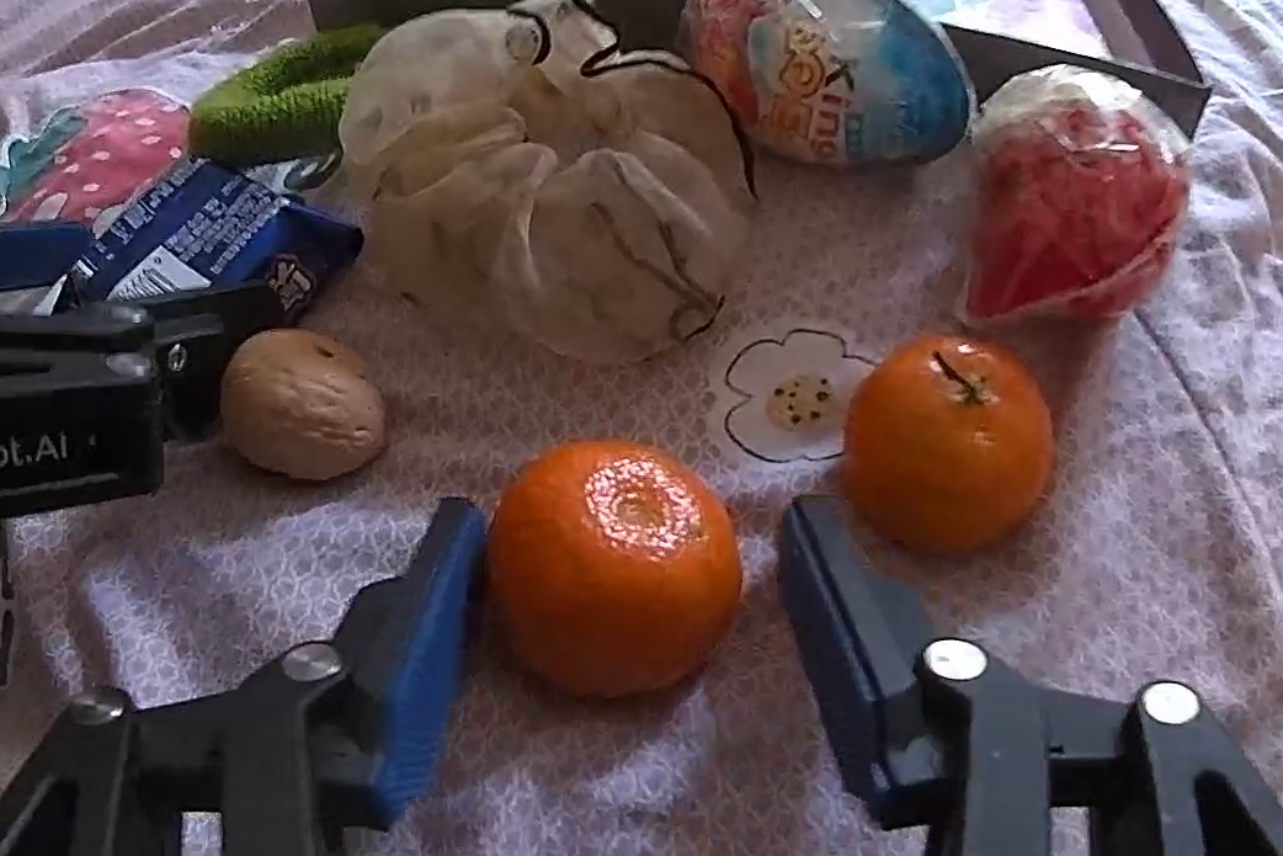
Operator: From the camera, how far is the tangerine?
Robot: ~10.0 centimetres.
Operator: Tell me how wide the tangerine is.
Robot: ~3.8 centimetres.
